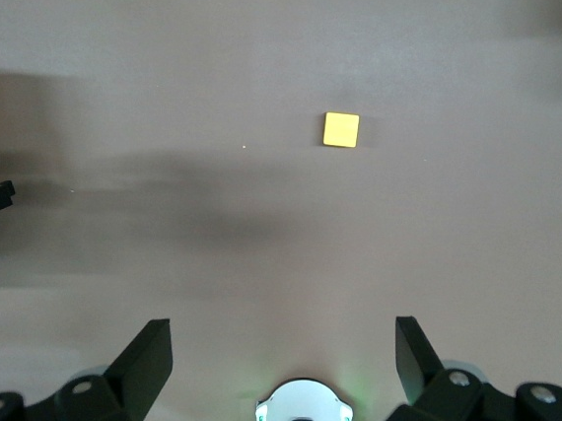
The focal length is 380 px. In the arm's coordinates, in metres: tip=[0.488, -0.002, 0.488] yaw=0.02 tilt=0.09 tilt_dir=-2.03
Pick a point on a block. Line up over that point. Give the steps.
Block: pixel (340, 125)
Going straight down, the gripper lands at: (312, 164)
Gap right in the picture ≈ 0.046 m
Gap up in the picture ≈ 0.066 m
Picture right, in the arm's axes = (cos(yaw), sin(yaw)) = (cos(0.02), sin(0.02)) = (1.000, 0.020)
Picture up, in the arm's axes = (-sin(yaw), cos(yaw)) = (-0.020, 1.000)
Move = gap right × picture right + gap up × picture up = 0.046 × (1.000, 0.020) + 0.066 × (-0.020, 1.000) = (0.045, 0.067) m
Goal = tip + move = (0.488, -0.002) + (0.045, 0.067) = (0.533, 0.065) m
Distance to move = √(0.045² + 0.067²) = 0.081 m
Already lined up (within 0.02 m)? 0.081 ≥ 0.02, so no
